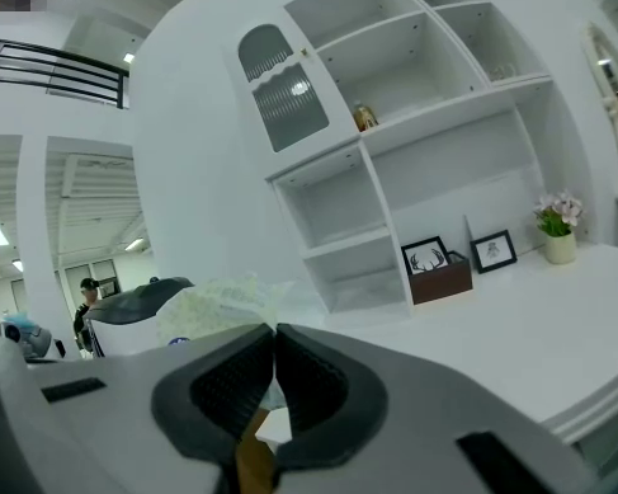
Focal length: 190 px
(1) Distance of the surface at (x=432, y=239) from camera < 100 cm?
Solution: Yes
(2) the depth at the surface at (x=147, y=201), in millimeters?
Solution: 1187 mm
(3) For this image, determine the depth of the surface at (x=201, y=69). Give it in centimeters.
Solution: 81.0 cm
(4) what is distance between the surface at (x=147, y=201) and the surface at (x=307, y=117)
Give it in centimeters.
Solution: 147.6 cm
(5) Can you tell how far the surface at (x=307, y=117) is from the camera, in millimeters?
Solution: 472 mm
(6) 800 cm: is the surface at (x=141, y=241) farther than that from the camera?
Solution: No
